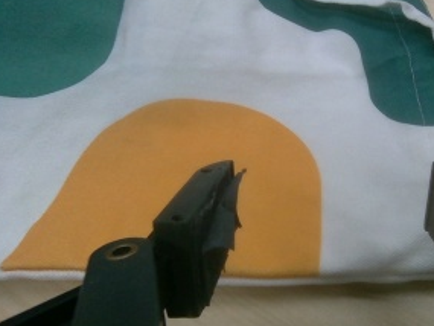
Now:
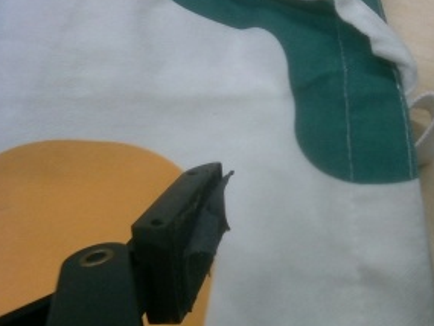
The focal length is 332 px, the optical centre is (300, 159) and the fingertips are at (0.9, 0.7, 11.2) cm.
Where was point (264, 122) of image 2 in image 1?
[344, 93]
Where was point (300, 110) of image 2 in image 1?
[374, 84]
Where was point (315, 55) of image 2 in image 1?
[383, 46]
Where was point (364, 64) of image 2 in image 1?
[423, 50]
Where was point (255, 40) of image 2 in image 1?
[330, 38]
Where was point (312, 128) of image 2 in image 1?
[386, 95]
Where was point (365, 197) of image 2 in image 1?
out of view
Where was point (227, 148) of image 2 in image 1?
[317, 110]
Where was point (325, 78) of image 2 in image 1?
[393, 61]
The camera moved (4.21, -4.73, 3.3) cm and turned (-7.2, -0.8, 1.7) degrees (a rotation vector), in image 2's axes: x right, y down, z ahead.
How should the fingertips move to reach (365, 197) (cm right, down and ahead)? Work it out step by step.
Match in image 1: out of view, so can't triangulate
Estimated depth: about 14.2 cm
Right of the camera = (x - centre x) * depth / focal length = (365 - 300) * 14.2 / 332 = 2.8 cm
Down from the camera = (y - centre y) * depth / focal length = (197 - 159) * 14.2 / 332 = 1.6 cm
From the fingertips = (right, down, depth) - fingertips = (2.8, 1.6, 14.2) - (0.9, 0.7, 11.2) = (1.9, 0.9, 3.0) cm
Would the fingertips close on that exact spot? no
